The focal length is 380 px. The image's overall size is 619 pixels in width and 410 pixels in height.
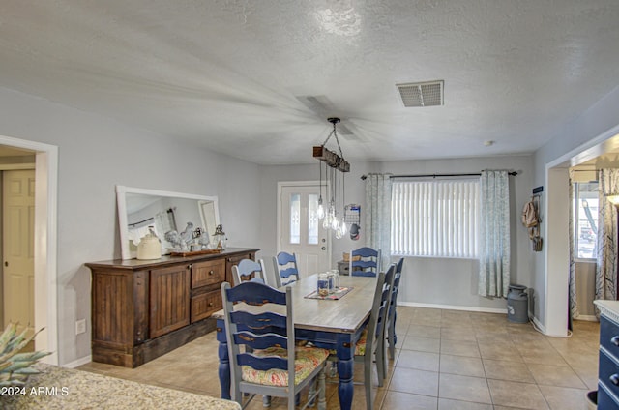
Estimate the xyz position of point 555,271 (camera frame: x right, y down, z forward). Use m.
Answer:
(2.96, 0.80, 4.51)

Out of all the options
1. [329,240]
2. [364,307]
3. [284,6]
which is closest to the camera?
[284,6]

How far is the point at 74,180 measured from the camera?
3482 millimetres

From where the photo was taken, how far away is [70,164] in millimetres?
3441

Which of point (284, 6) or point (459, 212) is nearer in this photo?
point (284, 6)

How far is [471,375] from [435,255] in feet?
9.02

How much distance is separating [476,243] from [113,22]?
5.54 metres

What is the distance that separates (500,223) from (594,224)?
1285 millimetres

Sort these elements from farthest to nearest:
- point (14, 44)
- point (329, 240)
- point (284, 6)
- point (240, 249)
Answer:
1. point (329, 240)
2. point (240, 249)
3. point (14, 44)
4. point (284, 6)

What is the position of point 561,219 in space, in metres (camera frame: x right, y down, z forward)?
(3.02, 0.17, 4.49)

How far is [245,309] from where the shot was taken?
8.96ft

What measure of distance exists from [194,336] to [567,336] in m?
4.47

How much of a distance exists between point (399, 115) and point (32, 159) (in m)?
3.96

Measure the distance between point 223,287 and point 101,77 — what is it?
178cm

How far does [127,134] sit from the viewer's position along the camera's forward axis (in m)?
4.04

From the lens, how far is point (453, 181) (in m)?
5.97

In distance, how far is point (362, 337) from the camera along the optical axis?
9.84ft

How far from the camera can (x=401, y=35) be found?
2033 millimetres

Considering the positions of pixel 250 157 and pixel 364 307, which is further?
pixel 250 157

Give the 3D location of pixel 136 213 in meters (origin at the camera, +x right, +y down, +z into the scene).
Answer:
(-1.90, 0.09, 4.12)

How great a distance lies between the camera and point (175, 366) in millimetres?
3572

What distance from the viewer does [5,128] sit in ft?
9.68

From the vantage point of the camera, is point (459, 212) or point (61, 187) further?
point (459, 212)
